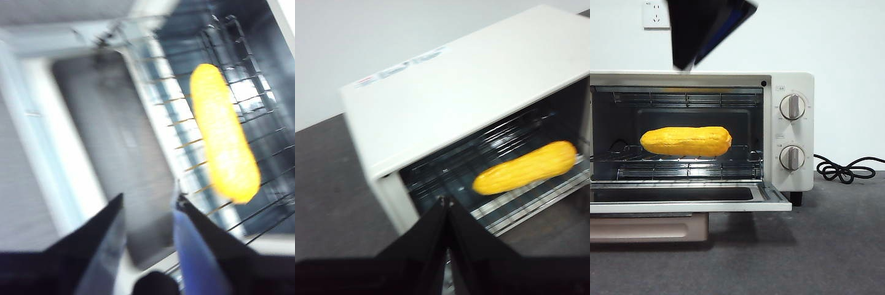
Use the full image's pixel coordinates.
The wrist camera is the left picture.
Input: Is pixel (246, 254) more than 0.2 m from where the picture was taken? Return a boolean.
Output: false
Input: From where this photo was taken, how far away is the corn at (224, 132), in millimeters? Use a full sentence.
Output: Relative to the camera, the corn at (224, 132) sits at a depth of 257 mm.
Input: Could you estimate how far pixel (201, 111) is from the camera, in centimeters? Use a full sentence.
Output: The depth of pixel (201, 111) is 27.3 cm.
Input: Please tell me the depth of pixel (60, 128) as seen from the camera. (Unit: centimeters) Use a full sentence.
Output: From the lens, pixel (60, 128) is about 29.9 cm away.
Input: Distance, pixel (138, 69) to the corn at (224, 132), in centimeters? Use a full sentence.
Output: The straight-line distance between pixel (138, 69) and the corn at (224, 132) is 16.0 cm.
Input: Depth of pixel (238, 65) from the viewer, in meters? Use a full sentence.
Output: Pixel (238, 65) sits 0.392 m from the camera.
